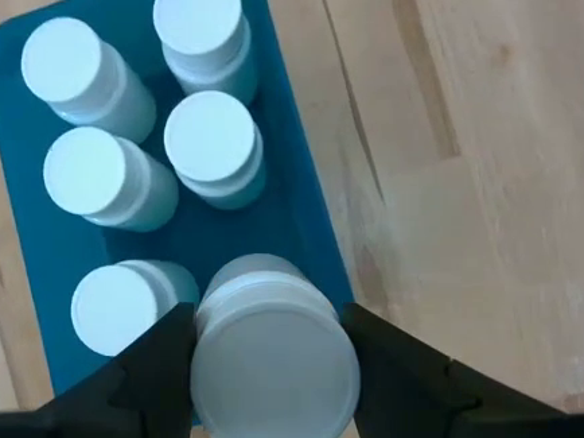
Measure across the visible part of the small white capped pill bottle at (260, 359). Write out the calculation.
Actual size ≈ 3.3 cm
Opposite edges: (193, 359), (357, 359)
Size in the image = 357 - 193 = 164 px
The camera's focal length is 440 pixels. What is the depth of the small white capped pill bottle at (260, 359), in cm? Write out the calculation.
Depth = focal length × actual size / size in the image = 440 × 3.3 / 164 = 8.9 cm
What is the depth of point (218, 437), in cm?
8.9
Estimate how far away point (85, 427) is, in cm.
4.3
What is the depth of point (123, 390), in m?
0.06
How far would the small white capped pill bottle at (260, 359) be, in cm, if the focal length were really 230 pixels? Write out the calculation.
Depth = focal length × actual size / size in the image = 230 × 3.3 / 164 = 4.6 cm
